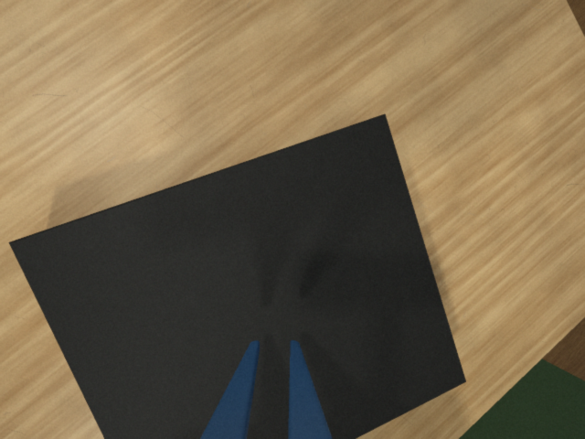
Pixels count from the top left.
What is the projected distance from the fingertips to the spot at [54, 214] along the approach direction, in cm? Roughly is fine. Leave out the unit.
4

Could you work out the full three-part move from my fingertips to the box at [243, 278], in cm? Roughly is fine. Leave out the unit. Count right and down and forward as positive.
[-2, -2, 2]

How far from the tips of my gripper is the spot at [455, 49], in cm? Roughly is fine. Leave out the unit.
20

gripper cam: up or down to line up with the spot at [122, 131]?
up

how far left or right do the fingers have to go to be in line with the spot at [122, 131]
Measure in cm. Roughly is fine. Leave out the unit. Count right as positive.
-8

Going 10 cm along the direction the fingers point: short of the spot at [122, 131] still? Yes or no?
No.

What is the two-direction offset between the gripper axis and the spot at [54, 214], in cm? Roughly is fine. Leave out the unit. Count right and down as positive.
[-11, -5]

